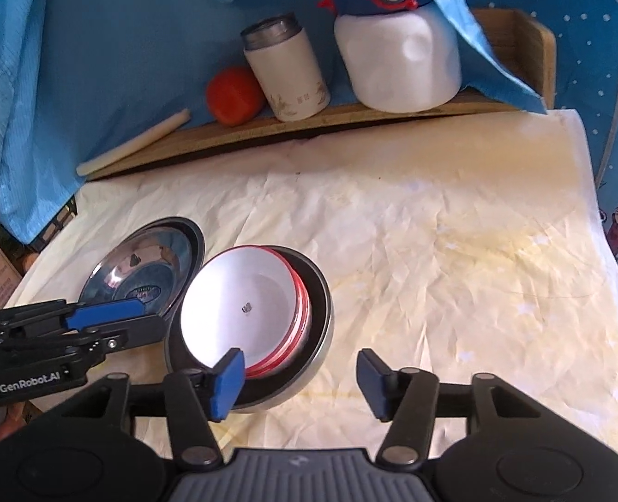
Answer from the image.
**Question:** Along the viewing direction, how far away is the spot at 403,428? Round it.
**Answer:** approximately 6 cm

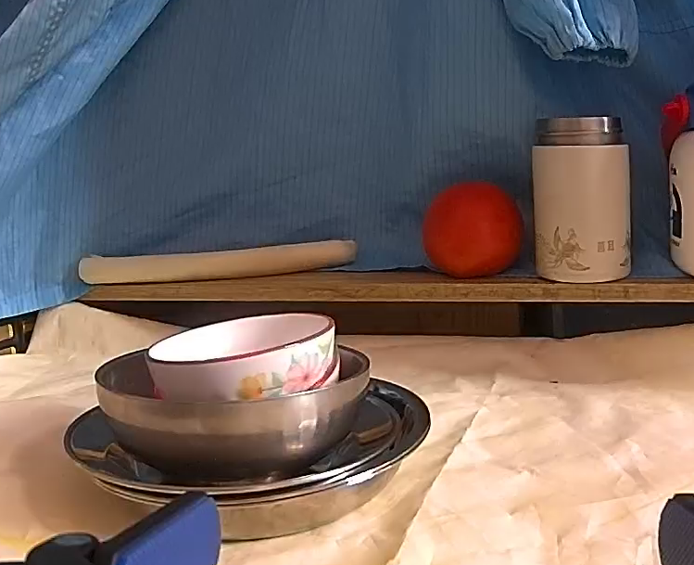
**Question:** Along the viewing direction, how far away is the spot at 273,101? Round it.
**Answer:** approximately 56 cm

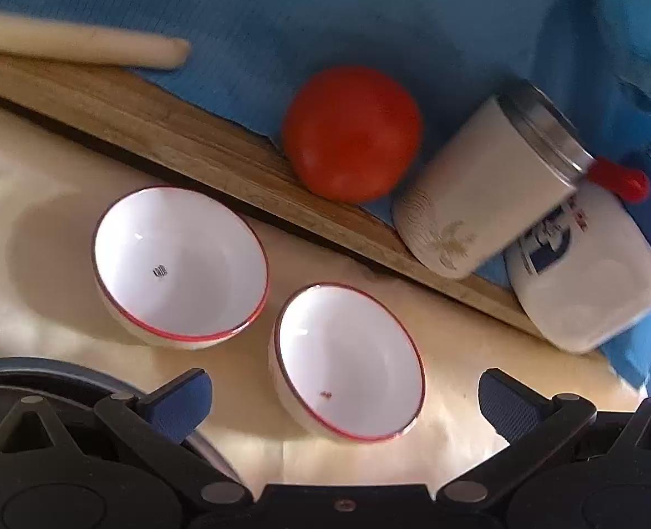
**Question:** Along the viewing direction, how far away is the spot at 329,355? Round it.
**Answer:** approximately 23 cm

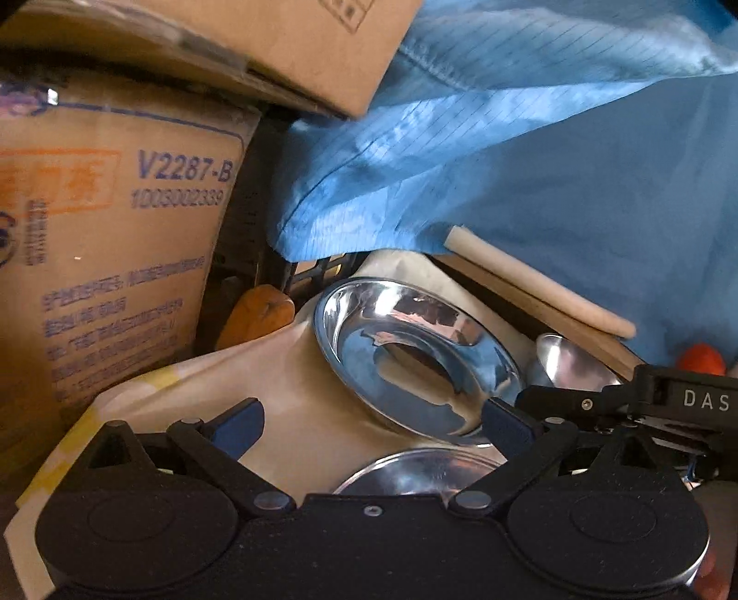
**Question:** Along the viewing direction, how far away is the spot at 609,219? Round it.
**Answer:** approximately 28 cm

